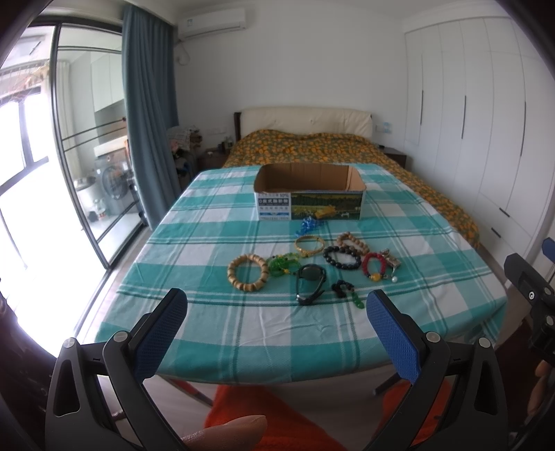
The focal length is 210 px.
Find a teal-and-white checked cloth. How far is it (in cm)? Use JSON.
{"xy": [234, 335], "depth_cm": 29.0}
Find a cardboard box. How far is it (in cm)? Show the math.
Location: (316, 198)
Edge pixels: (254, 192), (365, 190)
Apparent span = √((365 - 254)² + (192 - 190)²) = 111 px
Physical span ≈ 27.6 cm
Depth = focal length × physical span / apparent span = 210 × 27.6 / 111 = 52.2 cm
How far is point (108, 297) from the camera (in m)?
1.21
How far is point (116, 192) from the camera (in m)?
2.04
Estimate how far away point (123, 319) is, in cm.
29.7
